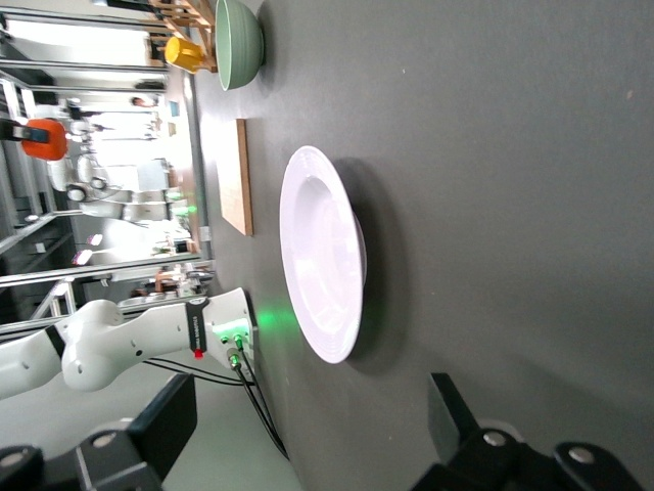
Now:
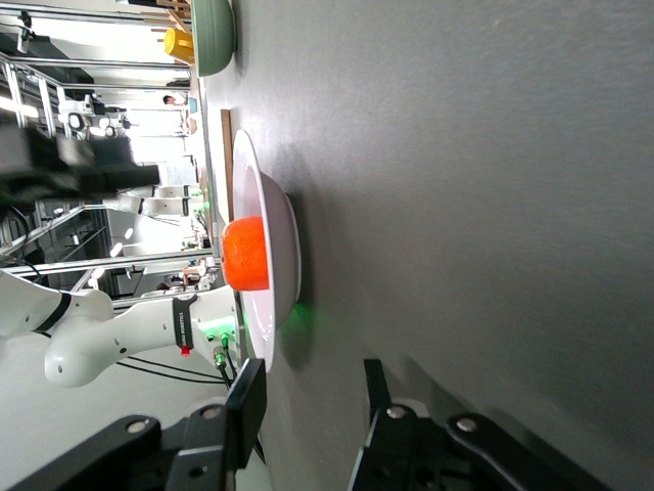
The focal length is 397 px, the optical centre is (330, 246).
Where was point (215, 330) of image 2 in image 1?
[228, 333]
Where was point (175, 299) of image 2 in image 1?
[187, 303]
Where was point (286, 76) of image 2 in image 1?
[351, 98]
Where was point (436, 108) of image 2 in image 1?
[557, 145]
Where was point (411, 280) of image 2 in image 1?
[522, 272]
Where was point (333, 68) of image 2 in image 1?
[426, 100]
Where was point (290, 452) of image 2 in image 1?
[336, 437]
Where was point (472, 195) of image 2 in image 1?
[594, 209]
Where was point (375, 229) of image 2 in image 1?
[478, 233]
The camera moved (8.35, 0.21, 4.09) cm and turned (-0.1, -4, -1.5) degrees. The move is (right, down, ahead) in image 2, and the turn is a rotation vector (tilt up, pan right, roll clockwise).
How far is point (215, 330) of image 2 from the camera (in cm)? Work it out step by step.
Match in image 1: (228, 333)
Lens distortion: small
Corrected for the turn = (228, 333) rotated by (0.1, 4, 1.5) degrees = (255, 329)
Parallax in x = 255 - 215 = 40 px
Pixels from centre = 255 - 330 = -75 px
Depth = (focal length * move right - pixels from centre * move ahead) / parallax = (397 * 8.35 - (-75) * 4.09) / 40 = (3314.95 - (-306.75)) / 40 = 3621.7 / 40 = 90.5 cm
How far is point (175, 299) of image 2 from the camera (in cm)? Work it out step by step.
Match in image 1: (187, 303)
Lens distortion: small
Corrected for the turn = (187, 303) rotated by (0.1, 4, 1.5) degrees = (216, 298)
Parallax in x = 216 - 175 = 41 px
Pixels from centre = 216 - 330 = -114 px
Depth = (focal length * move right - pixels from centre * move ahead) / parallax = (397 * 8.35 - (-114) * 4.09) / 41 = (3314.95 - (-466.26)) / 41 = 3781.21 / 41 = 92.2 cm
